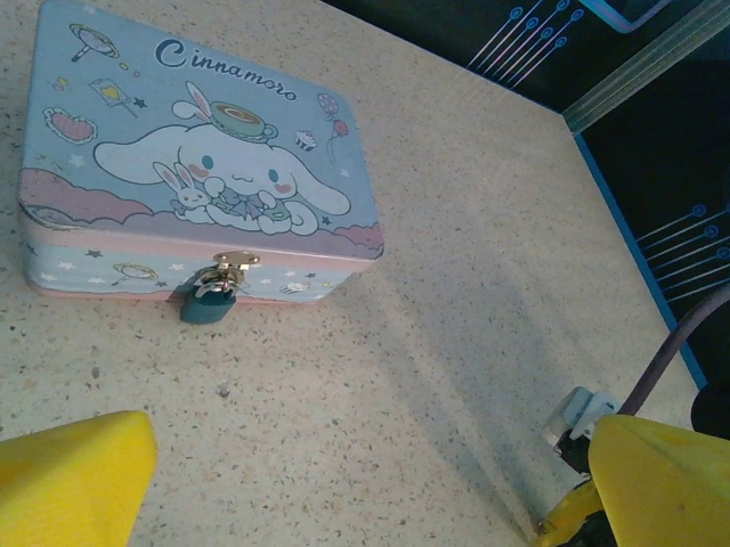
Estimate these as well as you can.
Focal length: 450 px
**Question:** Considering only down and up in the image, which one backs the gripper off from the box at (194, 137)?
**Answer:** down

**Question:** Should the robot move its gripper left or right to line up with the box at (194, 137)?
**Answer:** left

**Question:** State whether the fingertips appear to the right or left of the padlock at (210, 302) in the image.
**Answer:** right

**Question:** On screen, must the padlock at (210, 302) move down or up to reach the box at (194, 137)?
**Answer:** up

